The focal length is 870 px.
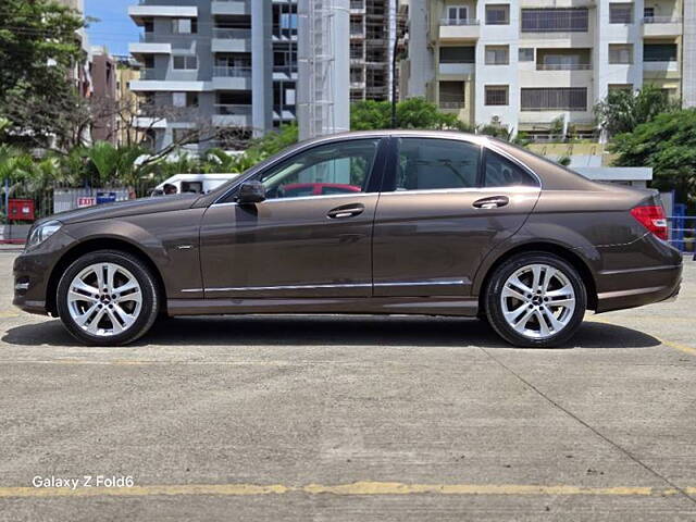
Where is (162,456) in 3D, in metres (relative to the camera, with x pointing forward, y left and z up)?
(4.28, 0.92, -0.96)

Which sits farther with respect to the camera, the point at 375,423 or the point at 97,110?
the point at 97,110

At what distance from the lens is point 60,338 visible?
7426 millimetres

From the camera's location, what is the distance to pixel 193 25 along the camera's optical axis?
64.5 m

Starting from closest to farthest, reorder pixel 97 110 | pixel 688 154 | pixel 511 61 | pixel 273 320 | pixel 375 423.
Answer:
1. pixel 375 423
2. pixel 273 320
3. pixel 688 154
4. pixel 97 110
5. pixel 511 61

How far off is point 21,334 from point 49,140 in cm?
4150

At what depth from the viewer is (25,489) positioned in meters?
3.85

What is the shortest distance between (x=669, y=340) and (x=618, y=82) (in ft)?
179

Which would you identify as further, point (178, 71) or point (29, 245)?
point (178, 71)

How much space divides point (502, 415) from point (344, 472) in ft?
4.35

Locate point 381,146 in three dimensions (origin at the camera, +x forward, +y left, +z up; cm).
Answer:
(707, -27, 94)

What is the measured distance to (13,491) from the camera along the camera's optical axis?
3828 millimetres

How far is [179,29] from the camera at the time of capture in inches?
2530

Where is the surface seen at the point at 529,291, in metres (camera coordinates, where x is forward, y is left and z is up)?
(6.92, -1.45, -0.25)

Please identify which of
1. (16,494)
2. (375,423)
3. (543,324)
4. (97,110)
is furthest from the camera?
(97,110)

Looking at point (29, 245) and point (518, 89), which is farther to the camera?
point (518, 89)

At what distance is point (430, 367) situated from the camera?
6309mm

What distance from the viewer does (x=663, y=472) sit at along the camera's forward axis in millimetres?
4117

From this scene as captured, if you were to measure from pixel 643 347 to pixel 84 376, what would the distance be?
177 inches

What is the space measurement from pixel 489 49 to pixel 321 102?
40.4 m

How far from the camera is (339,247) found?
22.5ft

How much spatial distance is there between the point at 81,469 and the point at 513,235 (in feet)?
13.0

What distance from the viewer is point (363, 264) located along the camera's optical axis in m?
6.88
